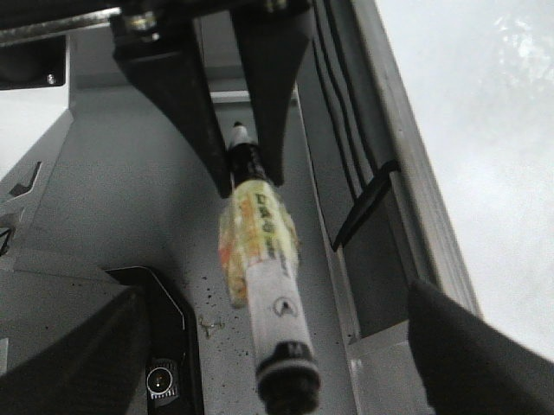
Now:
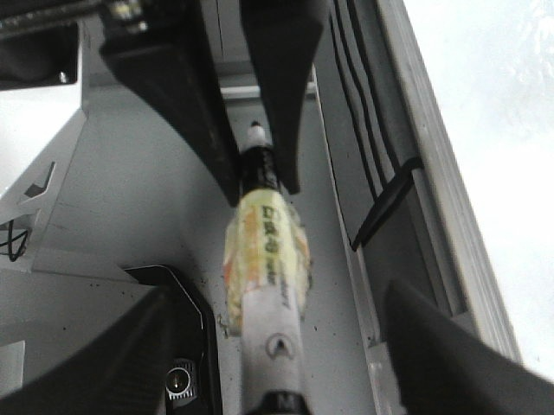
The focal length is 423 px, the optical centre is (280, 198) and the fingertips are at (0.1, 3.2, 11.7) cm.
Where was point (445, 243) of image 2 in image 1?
[420, 239]
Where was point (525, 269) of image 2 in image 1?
[493, 261]
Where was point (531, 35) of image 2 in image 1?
[495, 49]
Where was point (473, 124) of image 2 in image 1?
[444, 129]
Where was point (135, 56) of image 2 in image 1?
[147, 60]
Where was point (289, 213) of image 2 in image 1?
[278, 200]
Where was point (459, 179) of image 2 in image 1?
[433, 180]
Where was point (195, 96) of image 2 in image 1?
[195, 96]
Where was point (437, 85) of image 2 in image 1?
[412, 93]
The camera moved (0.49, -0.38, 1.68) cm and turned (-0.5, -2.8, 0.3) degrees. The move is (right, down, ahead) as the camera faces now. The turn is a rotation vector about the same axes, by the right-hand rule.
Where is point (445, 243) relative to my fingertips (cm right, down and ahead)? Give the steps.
In image 1: (420, 239)
Lens distortion: small
Without the rotation = (420, 239) rotated by (0.5, 2.8, -0.3) degrees = (443, 235)
Disparity in y = 235 - 243 = -8 px, too small to triangulate
Estimated depth ≈ 27.8 cm
Right of the camera = (x - centre x) × depth / focal length = (445 - 280) × 27.8 / 423 = 10.8 cm
Down from the camera = (y - centre y) × depth / focal length = (243 - 198) × 27.8 / 423 = 3.0 cm
From the fingertips = (right, down, depth) - fingertips = (10.8, 3.0, 27.8) - (0.1, 3.2, 11.7) = (10.7, -0.2, 16.1) cm
Between the fingers? no
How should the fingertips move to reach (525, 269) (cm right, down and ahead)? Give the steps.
In image 1: (493, 261)
Lens distortion: small
Without the rotation = (493, 261) rotated by (0.5, 2.8, -0.3) degrees = (520, 258)
Disparity in y = 258 - 269 = -11 px
Pixels from centre = 258 - 198 = 60 px
Depth = (focal length × move down - pixels from centre × move ahead) / disparity = (423 × (-0.38) - 60 × 1.68) / (-11) = (-160.74 - 100.8) / (-11) = -261.54 / (-11) = 23.8 cm
Right of the camera ≈ 13.6 cm
Down from the camera ≈ 3.9 cm
From the fingertips = (right, down, depth) - fingertips = (13.6, 3.9, 23.8) - (0.1, 3.2, 11.7) = (13.5, 0.7, 12.1) cm
Between the fingers? no
